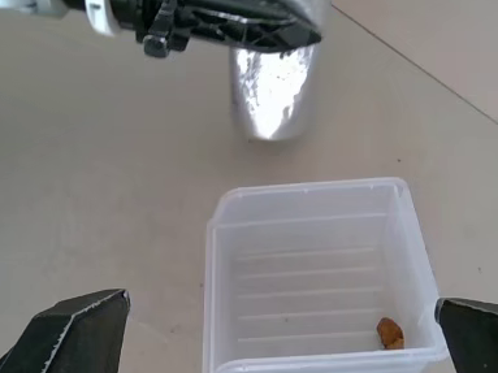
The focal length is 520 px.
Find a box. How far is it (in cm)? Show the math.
Pixel: (262, 338)
Edges: (204, 294), (435, 279)
Size in pixels = √((435 - 204)² + (294 - 279)²) = 231 px
Actual size ≈ 11.3 cm
Distance = focal length · actual size / size in pixels = 520 · 11.3 / 231 = 25.4 cm
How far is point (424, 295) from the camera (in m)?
0.247
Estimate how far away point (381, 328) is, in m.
0.256
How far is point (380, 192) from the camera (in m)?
0.275
